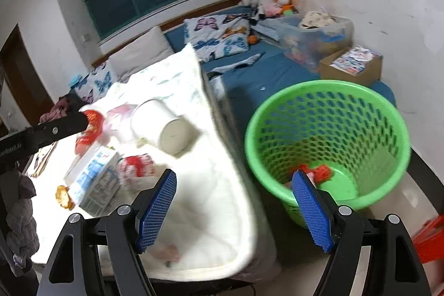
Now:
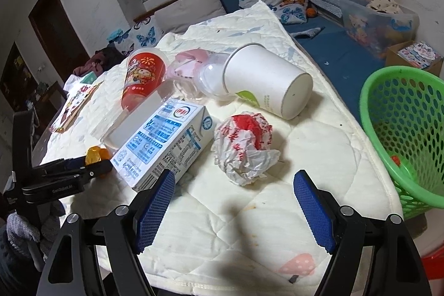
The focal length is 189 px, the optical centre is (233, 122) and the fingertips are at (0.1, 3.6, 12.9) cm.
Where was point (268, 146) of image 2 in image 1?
[151, 174]
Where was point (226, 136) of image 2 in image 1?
[121, 170]
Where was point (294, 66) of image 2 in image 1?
[170, 115]
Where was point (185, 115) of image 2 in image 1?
[106, 158]
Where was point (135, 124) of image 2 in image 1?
[82, 166]
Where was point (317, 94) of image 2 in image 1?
[197, 131]
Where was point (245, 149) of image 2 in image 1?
[130, 177]
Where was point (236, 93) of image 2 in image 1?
[141, 139]
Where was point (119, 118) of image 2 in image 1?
[73, 162]
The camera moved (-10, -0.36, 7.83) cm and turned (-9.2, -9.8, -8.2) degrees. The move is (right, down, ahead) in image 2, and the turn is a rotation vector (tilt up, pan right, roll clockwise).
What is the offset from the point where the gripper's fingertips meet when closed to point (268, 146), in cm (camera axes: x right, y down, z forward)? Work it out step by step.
Same point in image 1: (151, 174)
Lens distortion: too large to triangulate
Estimated depth ≈ 15.7 cm
Right of the camera = (x - centre x) × depth / focal length = (268 - 233) × 15.7 / 189 = 2.9 cm
Down from the camera = (y - centre y) × depth / focal length = (146 - 122) × 15.7 / 189 = 2.0 cm
From the fingertips = (right, down, depth) - fingertips = (2.9, 2.0, 15.7) - (0.1, 3.6, 12.9) = (2.8, -1.6, 2.8) cm
If I closed now, would that point be between the fingertips? no
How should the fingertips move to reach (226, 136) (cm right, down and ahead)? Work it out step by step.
Same point in image 1: (121, 170)
Lens distortion: too large to triangulate
Estimated depth ≈ 14.2 cm
Right of the camera = (x - centre x) × depth / focal length = (226 - 233) × 14.2 / 189 = -0.5 cm
Down from the camera = (y - centre y) × depth / focal length = (136 - 122) × 14.2 / 189 = 1.1 cm
From the fingertips = (right, down, depth) - fingertips = (-0.5, 1.1, 14.2) - (0.1, 3.6, 12.9) = (-0.6, -2.5, 1.3) cm
If I closed now, would that point be between the fingertips? no
